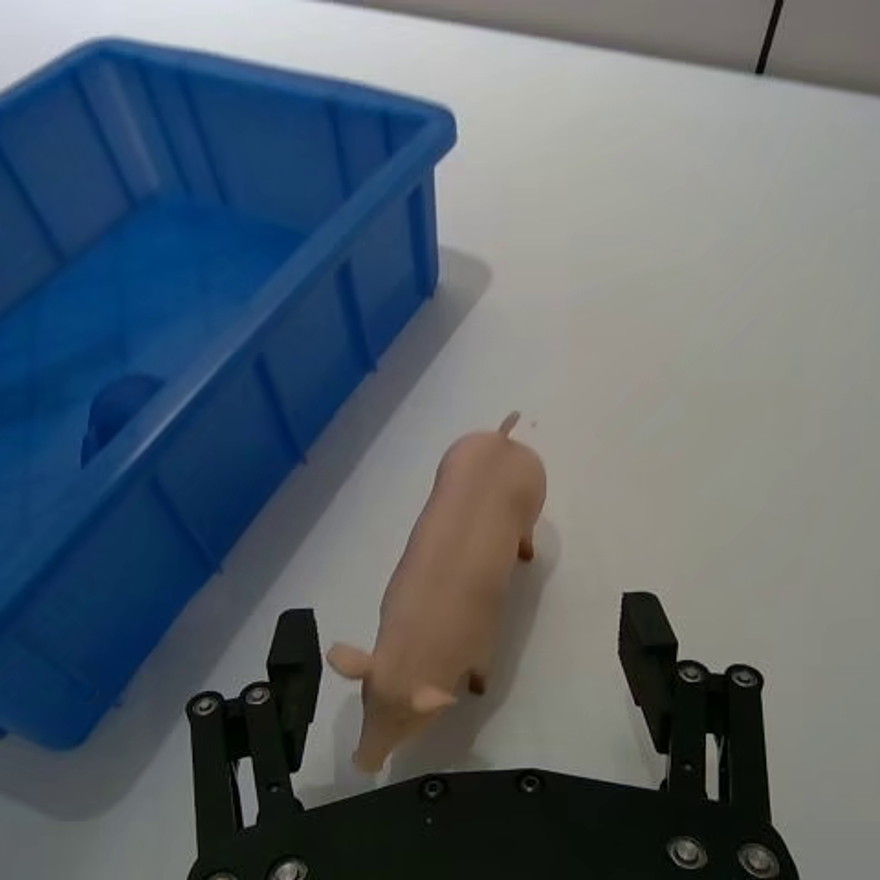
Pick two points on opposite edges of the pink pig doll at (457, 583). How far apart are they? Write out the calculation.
Actual size ≈ 8.8 cm
Edge pixels: (354, 757), (535, 452)
Size in pixels = √((535 − 354)² + (757 − 452)²) = 355 px
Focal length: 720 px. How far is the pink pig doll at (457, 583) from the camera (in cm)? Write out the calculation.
Distance = focal length × actual size ÷ size in pixels = 720 × 8.8 ÷ 355 = 17.8 cm
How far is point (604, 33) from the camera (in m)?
0.43
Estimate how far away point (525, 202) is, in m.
0.34
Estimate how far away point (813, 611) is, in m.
0.21
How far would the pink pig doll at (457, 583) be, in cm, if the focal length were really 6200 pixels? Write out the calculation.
Distance = focal length × actual size ÷ size in pixels = 6200 × 8.8 ÷ 355 = 153.7 cm
